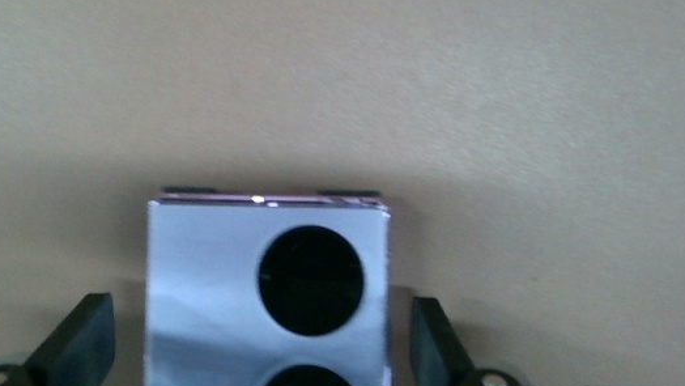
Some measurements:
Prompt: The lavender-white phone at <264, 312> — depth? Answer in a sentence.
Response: It's about 14.5 cm away.

